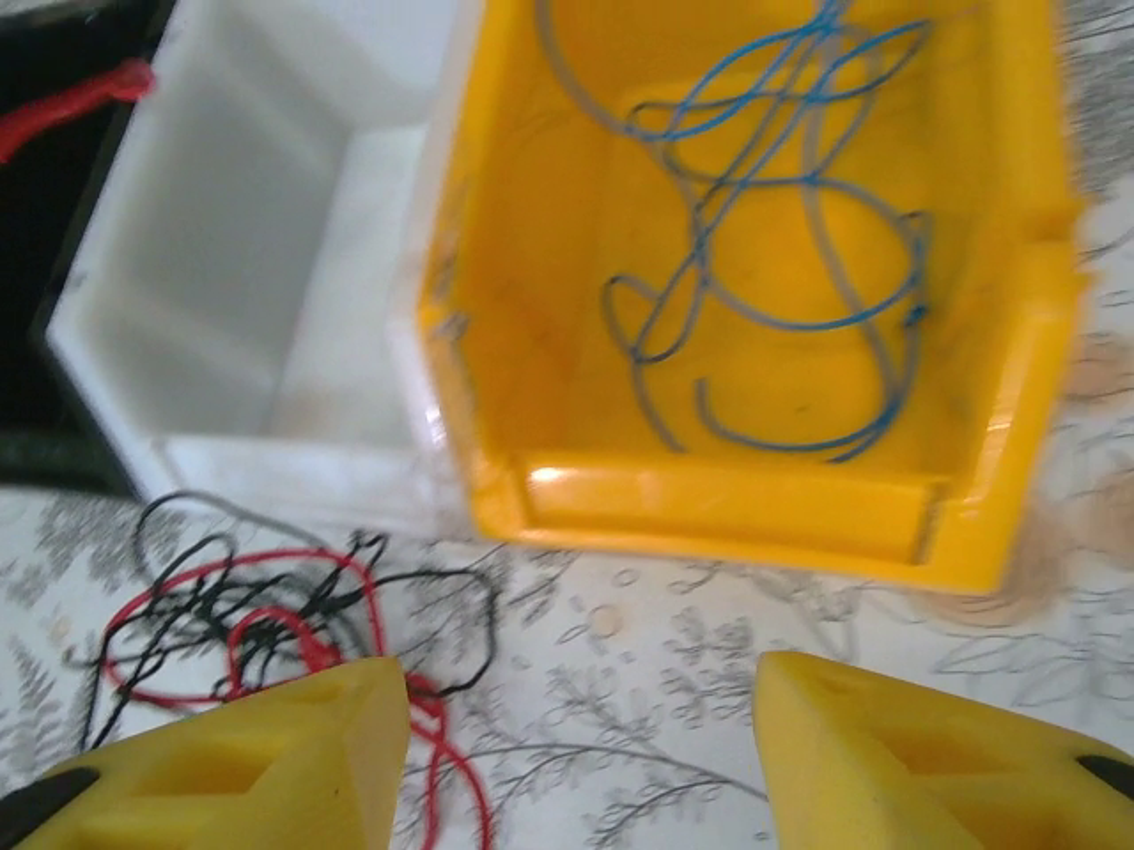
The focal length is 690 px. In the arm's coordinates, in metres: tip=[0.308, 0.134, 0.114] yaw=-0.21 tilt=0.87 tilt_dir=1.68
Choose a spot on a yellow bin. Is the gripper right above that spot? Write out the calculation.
Yellow bin: at (560, 204)
Where the gripper would land: (710, 689)
Offset right in the image ≈ -0.025 m
Offset up in the image ≈ 0.131 m
Image right, in the arm's axes = (cos(yaw), sin(yaw)) = (cos(-0.21), sin(-0.21)) = (0.978, -0.208)
Image up, in the arm's axes = (-sin(yaw), cos(yaw)) = (0.208, 0.978)
Move = offset right × image right + offset up × image up = -0.025 × (0.978, -0.208) + 0.131 × (0.208, 0.978) = (0.003, 0.133) m
New position = tip + move = (0.308, 0.134) + (0.003, 0.133) = (0.311, 0.267) m
Length of the move = √(0.003² + 0.133²) = 0.133 m
Lined up (within 0.02 m)? 0.133 ≥ 0.02, so no
